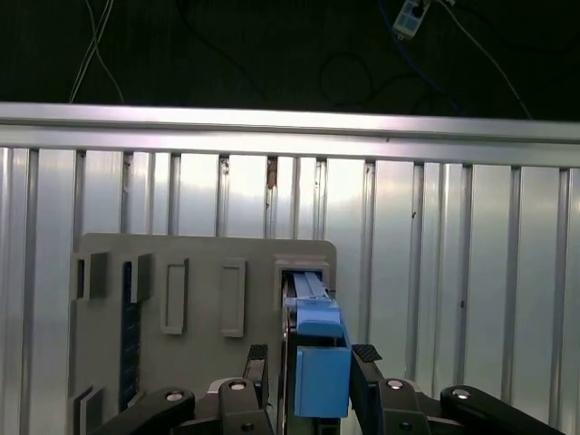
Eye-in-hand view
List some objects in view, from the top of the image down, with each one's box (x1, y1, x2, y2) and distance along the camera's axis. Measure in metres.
white power strip: [393, 0, 431, 39], 1.113 m
gray plastic panel: [68, 234, 336, 434], 0.287 m

